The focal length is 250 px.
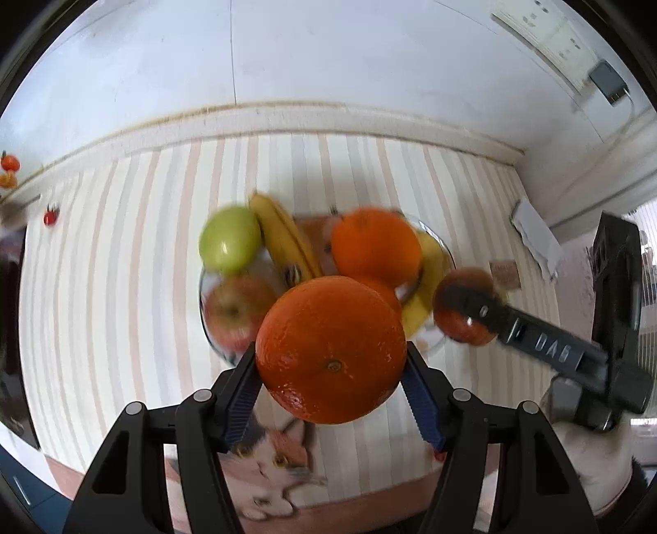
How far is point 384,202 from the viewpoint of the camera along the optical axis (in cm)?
32.2

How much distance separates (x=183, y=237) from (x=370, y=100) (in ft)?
1.018

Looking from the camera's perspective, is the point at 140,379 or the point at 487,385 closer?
the point at 140,379

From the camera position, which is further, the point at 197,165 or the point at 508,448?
the point at 197,165

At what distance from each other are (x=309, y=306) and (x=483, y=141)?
0.482 meters

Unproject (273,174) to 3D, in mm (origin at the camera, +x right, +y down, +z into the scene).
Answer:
(-73, -135, 300)

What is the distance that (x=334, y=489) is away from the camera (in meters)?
0.230

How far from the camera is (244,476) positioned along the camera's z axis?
21.4 cm

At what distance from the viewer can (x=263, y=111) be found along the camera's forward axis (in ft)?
0.898

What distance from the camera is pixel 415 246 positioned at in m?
0.225

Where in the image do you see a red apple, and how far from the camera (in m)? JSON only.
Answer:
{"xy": [236, 310], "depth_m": 0.194}

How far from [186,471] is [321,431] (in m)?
0.245

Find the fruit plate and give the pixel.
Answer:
(446, 257)

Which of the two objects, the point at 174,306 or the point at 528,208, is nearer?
the point at 174,306

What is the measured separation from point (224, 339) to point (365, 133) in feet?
1.135

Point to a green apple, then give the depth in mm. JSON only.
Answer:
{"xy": [230, 238], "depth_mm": 201}

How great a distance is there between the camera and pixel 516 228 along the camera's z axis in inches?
14.31

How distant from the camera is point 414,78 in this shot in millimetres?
242

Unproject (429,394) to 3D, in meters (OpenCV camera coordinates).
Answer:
(0.033, 0.038, 0.072)

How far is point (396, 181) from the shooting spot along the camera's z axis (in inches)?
13.17
